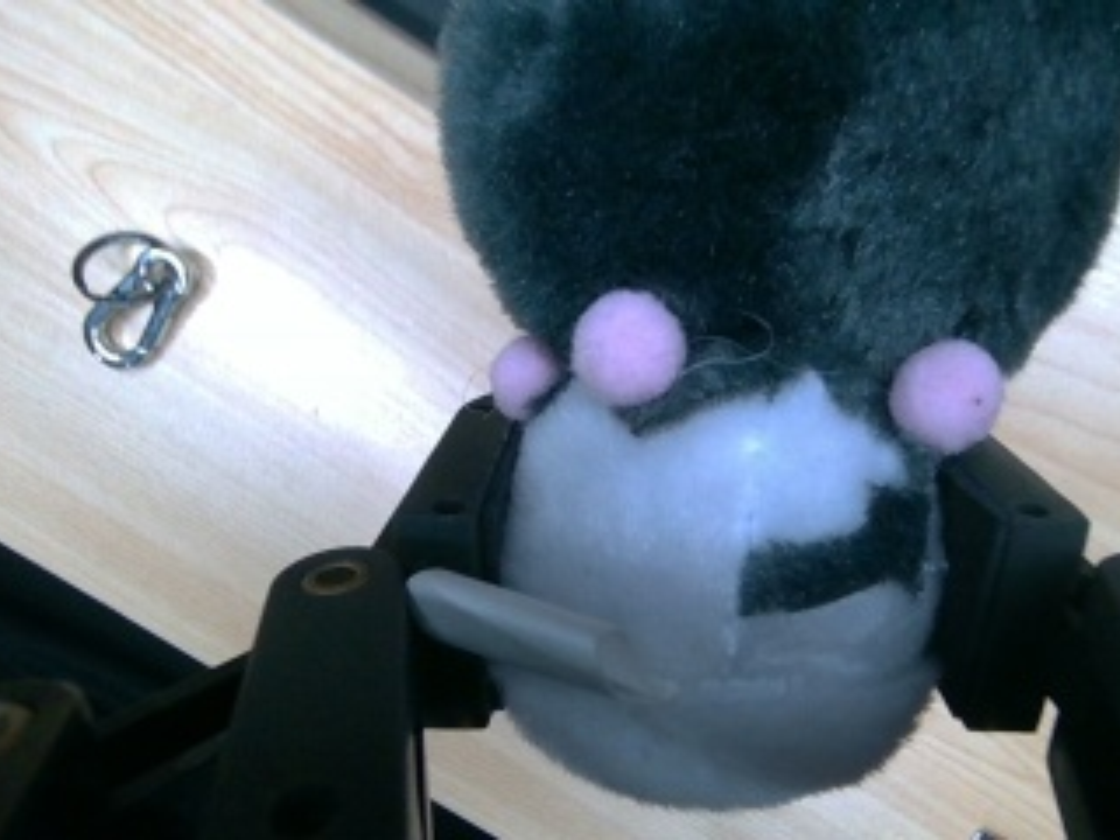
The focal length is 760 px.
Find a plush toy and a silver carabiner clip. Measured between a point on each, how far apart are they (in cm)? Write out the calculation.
Plush toy: at (785, 187), depth ~ 6.9 cm
Silver carabiner clip: at (152, 288), depth ~ 25.7 cm
Offset in the image plane ~ 18.0 cm
Depth offset = 25.7 - 6.9 = 18.8 cm
Straight-line distance = sqrt(offset in the image plane**2 + depth offset**2) = sqrt(18.0**2 + 18.8**2) = 26.0 cm
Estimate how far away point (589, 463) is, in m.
0.079
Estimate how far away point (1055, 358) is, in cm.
25.6
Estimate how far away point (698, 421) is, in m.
0.075
